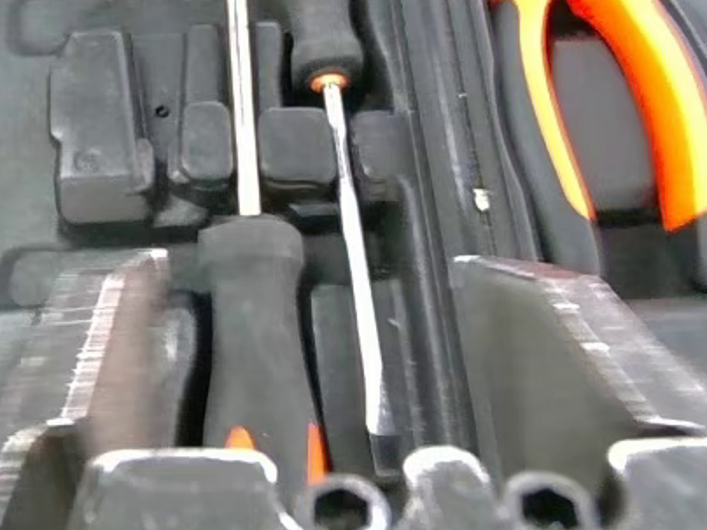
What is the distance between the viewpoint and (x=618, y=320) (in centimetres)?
7.9

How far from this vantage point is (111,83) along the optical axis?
161mm

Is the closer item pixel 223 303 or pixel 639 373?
pixel 639 373

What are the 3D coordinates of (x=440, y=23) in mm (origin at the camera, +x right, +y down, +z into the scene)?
(21, -60, 176)

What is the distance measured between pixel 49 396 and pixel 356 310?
0.332 ft

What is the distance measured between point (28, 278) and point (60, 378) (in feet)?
0.351

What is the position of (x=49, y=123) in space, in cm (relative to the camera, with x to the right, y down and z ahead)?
(-7.1, -3.4, 15.6)

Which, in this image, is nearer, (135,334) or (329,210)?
(135,334)

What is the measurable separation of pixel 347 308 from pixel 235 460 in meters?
0.097

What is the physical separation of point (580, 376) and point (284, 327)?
87 mm

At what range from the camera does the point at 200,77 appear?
169mm

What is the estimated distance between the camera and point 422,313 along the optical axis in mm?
159

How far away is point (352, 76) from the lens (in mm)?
176

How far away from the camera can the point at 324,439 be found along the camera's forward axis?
154 millimetres

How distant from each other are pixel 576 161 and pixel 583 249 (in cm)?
2.6

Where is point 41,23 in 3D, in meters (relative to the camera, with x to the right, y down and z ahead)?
(-0.085, -0.066, 0.179)

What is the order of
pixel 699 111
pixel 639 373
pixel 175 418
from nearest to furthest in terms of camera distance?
pixel 639 373 < pixel 175 418 < pixel 699 111

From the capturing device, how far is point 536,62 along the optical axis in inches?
6.92

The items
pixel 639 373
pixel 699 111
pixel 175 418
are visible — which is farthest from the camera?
pixel 699 111

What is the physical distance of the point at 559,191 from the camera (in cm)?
16.8

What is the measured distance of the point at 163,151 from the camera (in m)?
0.167

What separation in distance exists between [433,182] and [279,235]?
0.122 ft

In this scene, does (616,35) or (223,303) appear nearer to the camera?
(223,303)
